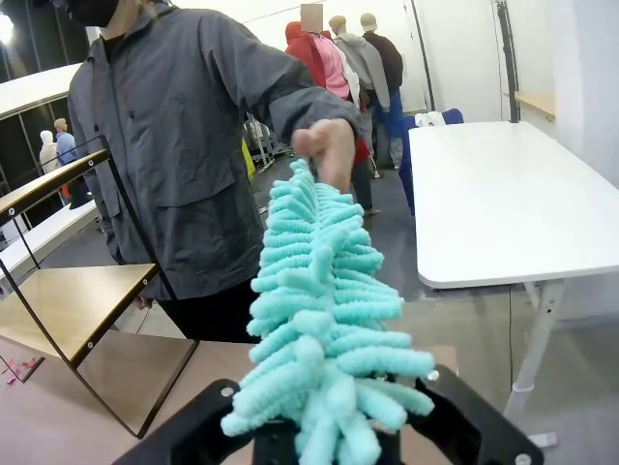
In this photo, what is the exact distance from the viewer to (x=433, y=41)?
3057mm

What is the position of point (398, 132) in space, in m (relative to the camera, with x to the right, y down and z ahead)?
(0.895, -1.104, 3.306)

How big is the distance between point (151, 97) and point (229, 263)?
371 millimetres

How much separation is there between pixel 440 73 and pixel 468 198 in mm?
3107

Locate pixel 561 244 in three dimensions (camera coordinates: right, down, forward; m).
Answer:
(0.485, 0.004, 0.548)

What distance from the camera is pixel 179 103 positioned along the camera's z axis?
1.853 ft

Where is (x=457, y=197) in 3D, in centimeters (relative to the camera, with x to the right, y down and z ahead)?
(37.1, -11.3, 81.5)

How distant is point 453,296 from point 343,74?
5.395ft

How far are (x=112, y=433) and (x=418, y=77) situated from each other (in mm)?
4673

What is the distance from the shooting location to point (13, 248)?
1.566 metres

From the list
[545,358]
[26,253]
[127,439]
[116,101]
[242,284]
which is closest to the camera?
[127,439]

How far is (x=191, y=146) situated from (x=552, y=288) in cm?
75.4

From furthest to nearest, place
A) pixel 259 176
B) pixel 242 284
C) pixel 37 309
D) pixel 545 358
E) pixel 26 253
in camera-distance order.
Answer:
pixel 259 176, pixel 26 253, pixel 545 358, pixel 242 284, pixel 37 309

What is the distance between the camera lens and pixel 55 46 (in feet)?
14.719

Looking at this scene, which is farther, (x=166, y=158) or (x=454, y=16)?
(x=454, y=16)

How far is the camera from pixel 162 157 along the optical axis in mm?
600

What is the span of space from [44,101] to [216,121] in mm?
6773

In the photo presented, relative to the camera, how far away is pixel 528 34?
7.864 feet

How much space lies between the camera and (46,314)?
1.361 feet

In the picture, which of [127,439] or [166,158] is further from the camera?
[166,158]

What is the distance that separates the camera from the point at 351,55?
293.1 centimetres

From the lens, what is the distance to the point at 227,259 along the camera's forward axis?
2.339 ft

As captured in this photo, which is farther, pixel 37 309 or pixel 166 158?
pixel 166 158
